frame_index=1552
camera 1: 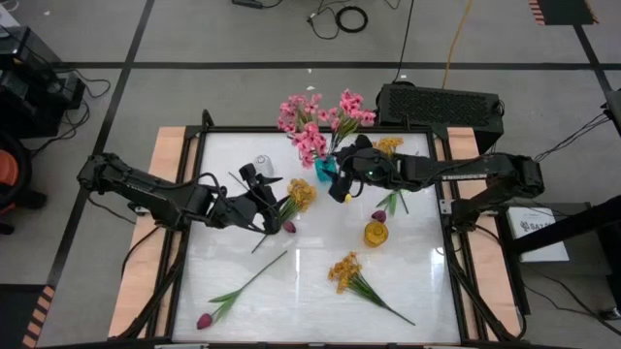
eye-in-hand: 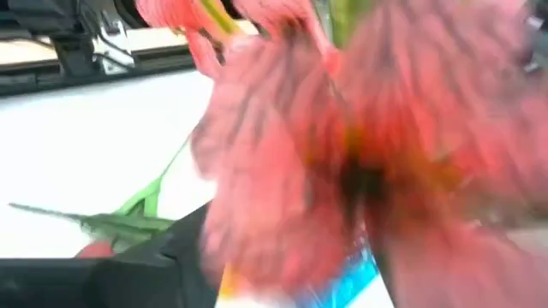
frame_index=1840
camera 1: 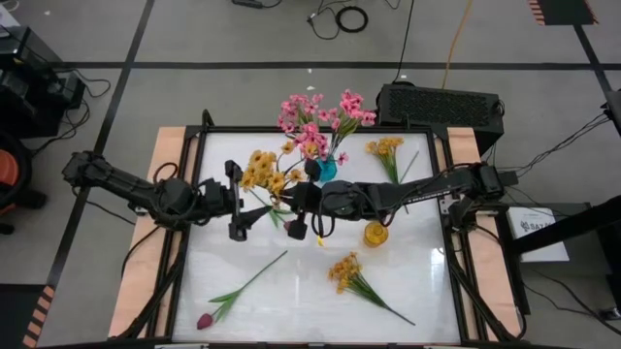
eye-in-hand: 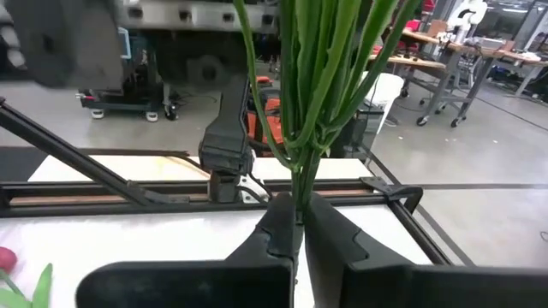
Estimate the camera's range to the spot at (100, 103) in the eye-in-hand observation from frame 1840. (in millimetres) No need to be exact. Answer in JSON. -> {"estimate_mm": 2357}
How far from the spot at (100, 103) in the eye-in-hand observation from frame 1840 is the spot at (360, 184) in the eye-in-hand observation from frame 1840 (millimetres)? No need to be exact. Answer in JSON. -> {"estimate_mm": 2471}
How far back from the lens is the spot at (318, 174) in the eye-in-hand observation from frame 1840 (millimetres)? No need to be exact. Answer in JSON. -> {"estimate_mm": 664}
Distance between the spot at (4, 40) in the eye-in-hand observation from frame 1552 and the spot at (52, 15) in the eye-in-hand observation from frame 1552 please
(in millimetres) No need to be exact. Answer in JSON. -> {"estimate_mm": 249}
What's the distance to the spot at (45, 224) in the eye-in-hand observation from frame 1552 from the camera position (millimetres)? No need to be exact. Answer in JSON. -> {"estimate_mm": 312}
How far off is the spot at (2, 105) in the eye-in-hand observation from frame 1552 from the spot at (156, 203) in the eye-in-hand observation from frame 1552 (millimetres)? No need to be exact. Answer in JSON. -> {"estimate_mm": 307}
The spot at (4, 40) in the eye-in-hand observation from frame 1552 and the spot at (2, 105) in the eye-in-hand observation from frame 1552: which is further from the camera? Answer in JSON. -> {"estimate": "spot at (4, 40) in the eye-in-hand observation from frame 1552"}
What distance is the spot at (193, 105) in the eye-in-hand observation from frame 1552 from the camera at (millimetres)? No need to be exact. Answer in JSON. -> {"estimate_mm": 476}
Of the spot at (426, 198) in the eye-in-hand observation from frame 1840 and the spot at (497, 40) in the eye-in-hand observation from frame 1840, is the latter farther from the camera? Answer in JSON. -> {"estimate": true}
